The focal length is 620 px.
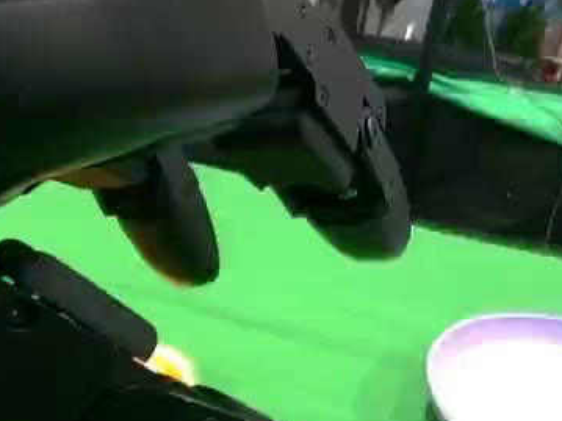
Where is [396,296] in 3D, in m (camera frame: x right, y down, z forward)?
(0.081, 0.061, 0.429)

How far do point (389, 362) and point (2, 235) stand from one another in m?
0.278

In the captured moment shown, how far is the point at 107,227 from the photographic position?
47.1 cm

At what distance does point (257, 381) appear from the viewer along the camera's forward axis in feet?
0.993

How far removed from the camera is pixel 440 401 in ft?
0.866

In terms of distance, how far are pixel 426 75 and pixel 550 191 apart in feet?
0.827

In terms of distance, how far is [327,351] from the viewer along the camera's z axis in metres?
0.341

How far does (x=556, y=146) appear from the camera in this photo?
0.902 metres

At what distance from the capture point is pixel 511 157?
3.026 feet

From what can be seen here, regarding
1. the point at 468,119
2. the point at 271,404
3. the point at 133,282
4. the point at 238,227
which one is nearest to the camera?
the point at 271,404

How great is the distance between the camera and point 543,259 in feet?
1.903

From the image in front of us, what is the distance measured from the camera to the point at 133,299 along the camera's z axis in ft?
1.199

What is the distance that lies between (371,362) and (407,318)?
0.071 meters

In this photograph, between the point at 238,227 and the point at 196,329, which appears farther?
the point at 238,227

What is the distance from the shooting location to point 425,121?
0.949 m

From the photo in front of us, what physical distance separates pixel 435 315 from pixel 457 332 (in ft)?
0.274

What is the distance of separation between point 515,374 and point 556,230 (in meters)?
0.652

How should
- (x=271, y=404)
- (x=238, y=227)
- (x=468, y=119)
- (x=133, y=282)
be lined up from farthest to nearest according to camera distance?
1. (x=468, y=119)
2. (x=238, y=227)
3. (x=133, y=282)
4. (x=271, y=404)

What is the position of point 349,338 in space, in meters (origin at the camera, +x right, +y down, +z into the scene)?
(0.041, 0.076, 0.359)

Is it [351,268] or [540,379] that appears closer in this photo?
[540,379]

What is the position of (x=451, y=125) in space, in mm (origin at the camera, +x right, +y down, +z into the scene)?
(256, -126, 940)

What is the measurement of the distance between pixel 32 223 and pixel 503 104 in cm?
75.1
